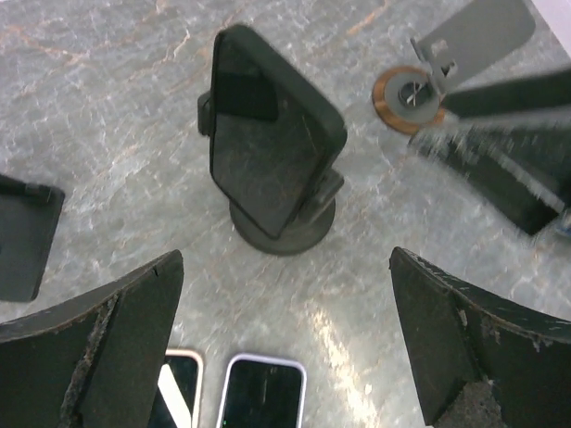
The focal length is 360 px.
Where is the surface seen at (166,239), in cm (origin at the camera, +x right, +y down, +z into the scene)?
(-12.0, 2.6, 36.9)

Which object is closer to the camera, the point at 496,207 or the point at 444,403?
the point at 444,403

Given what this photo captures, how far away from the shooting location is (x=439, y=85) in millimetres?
377

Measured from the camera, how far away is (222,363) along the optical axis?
34.5 cm

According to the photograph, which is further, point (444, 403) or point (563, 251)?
point (563, 251)

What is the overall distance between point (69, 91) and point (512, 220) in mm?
435

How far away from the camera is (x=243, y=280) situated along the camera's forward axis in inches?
14.47

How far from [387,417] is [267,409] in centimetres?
12.0

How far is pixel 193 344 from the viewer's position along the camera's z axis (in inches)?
13.64

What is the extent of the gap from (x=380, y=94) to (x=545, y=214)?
0.302 meters

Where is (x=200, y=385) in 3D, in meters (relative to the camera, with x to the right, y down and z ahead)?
(-0.077, 0.156, 0.328)

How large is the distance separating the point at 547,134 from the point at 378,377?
28.1 centimetres

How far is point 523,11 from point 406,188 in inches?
7.67

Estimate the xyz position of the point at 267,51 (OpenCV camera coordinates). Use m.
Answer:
(-0.008, -0.069, 0.153)

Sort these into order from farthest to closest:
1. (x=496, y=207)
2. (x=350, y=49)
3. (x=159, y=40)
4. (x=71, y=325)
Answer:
(x=350, y=49) → (x=159, y=40) → (x=496, y=207) → (x=71, y=325)

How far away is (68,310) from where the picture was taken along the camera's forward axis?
0.288ft

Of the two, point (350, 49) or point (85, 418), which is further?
point (350, 49)

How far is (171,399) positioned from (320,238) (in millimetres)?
205

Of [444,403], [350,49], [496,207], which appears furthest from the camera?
[350,49]

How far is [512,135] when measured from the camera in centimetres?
16.9

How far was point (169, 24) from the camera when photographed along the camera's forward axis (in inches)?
17.11

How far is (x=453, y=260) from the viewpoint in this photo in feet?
1.310

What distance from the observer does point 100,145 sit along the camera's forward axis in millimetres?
386
